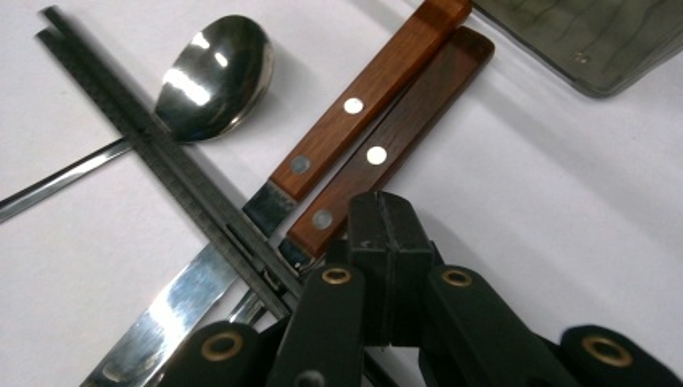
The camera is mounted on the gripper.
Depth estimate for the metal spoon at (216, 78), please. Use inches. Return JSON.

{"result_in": 4.4}

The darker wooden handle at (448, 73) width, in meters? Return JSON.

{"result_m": 0.013}

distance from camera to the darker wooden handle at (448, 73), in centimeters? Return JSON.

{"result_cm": 11.9}

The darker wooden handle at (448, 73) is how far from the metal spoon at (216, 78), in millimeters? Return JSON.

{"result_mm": 77}

